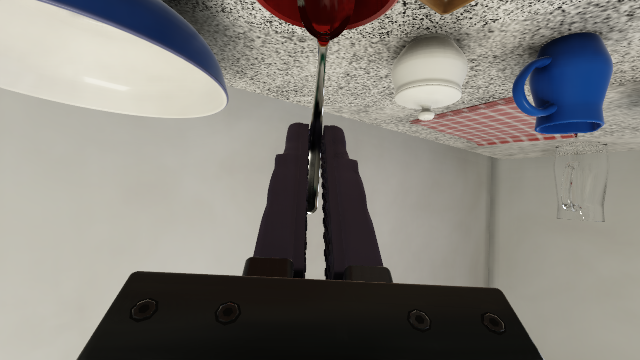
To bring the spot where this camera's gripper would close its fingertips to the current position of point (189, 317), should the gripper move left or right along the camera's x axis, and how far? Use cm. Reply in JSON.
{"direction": "left", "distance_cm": 2.1}

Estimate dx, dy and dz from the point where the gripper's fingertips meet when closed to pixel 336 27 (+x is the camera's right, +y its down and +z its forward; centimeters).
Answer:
(1.1, -5.5, -1.4)

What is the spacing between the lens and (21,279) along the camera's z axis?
0.47 meters

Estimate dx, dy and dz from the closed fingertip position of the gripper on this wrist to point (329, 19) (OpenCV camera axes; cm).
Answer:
(0.8, -6.0, -1.3)

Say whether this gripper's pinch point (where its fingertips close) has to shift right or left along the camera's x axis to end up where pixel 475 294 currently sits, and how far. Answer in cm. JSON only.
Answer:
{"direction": "right", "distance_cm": 3.7}

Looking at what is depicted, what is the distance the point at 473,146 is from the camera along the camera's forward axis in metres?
0.94

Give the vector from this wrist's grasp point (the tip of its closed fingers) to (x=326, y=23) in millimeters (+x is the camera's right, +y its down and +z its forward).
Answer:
(6, -58, -13)

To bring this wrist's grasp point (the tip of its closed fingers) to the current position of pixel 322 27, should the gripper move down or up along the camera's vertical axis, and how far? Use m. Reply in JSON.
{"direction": "up", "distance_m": 0.055}

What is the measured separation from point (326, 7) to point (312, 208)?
0.11 meters

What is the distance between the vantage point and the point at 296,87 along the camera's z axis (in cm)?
54.0

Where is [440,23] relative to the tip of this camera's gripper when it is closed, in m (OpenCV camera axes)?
(0.136, -0.149, 0.157)

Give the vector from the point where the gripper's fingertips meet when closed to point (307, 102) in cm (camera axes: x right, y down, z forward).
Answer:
(-2.4, -13.9, 45.3)

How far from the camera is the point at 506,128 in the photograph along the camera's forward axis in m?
0.70

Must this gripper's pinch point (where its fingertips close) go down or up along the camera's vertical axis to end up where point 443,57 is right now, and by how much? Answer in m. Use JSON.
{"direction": "up", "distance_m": 0.111}

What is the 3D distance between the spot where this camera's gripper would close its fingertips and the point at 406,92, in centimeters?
22.4

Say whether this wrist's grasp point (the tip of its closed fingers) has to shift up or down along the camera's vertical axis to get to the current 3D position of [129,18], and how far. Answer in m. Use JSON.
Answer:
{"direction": "up", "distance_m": 0.089}

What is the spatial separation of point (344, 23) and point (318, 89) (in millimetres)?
36

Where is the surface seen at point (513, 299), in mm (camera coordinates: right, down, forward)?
(779, 481, 1183)

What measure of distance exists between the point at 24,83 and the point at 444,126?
2.479 ft

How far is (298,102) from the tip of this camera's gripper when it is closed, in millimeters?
480
